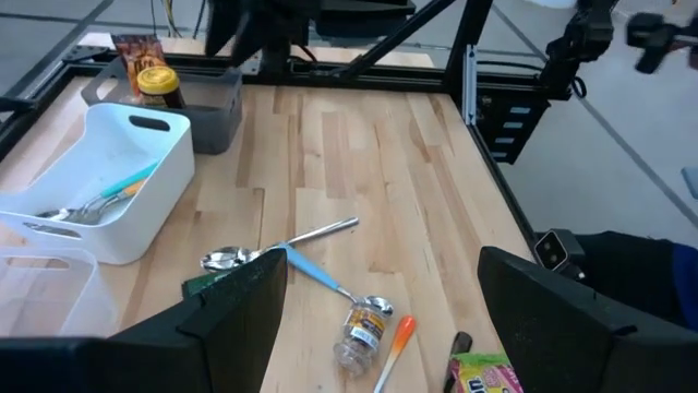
What lateral correction lines the TCP up with the ramen noodle packet @ (x=483, y=374) in centimeters?
10.6 centimeters right
Give the sideways, vertical and forward/back distances from the fingertips to the orange-handled spoon @ (x=406, y=328). Give it in centimeters.
4.7 centimeters right, 20.4 centimeters down and 21.4 centimeters forward
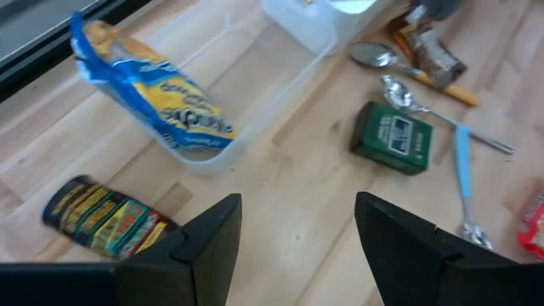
What lateral correction lines the TCP up with the blue-and-yellow noodle soup packet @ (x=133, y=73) in centimeters?
10.3 centimeters left
